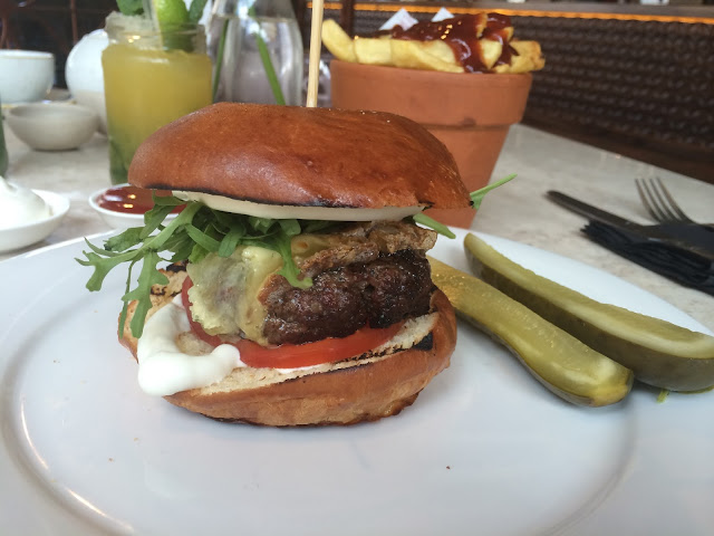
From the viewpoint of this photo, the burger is 27.1 centimeters away.
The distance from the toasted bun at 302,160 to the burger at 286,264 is 3.5 centimeters.
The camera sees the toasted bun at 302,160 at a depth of 25.8 centimeters.
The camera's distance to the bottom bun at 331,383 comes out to 27.4 centimeters.
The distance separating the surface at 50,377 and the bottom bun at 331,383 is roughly 10.3 centimeters.
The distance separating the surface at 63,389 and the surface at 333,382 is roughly 9.7 centimeters.
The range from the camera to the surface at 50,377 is 29.7 centimeters.
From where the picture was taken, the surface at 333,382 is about 27.4 centimeters away.
